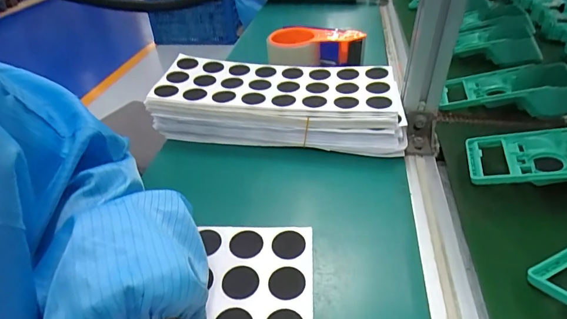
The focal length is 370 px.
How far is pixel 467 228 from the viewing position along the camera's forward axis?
1.345 feet

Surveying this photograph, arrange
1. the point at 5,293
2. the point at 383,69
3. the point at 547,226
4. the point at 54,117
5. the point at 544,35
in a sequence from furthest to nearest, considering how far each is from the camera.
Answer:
the point at 544,35, the point at 383,69, the point at 547,226, the point at 54,117, the point at 5,293

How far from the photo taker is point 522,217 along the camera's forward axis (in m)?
0.388

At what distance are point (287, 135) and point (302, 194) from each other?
73 millimetres

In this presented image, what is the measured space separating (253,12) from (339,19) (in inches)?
20.01

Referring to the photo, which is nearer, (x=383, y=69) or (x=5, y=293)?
(x=5, y=293)

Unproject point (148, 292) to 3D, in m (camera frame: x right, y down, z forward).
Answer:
(-0.072, 0.071, 0.196)

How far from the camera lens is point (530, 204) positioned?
0.391 metres

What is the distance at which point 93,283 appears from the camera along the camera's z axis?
7.60 inches

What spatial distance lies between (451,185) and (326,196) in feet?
0.477

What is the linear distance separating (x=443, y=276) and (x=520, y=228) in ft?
0.446

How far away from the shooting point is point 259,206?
46.0cm

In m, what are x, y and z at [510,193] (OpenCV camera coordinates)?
(0.248, 0.037, 0.400)

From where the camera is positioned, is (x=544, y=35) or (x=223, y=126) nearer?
(x=223, y=126)

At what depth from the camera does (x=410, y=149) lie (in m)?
0.452

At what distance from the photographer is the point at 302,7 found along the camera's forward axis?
961mm

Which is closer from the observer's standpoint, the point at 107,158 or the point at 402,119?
the point at 107,158

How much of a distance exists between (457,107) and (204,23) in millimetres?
2456

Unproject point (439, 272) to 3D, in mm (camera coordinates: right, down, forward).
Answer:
(136, 98, 320)

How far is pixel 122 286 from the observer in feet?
0.631

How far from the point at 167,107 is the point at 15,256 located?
0.288 meters

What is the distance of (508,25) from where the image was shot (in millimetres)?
694

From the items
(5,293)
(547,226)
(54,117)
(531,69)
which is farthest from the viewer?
(531,69)
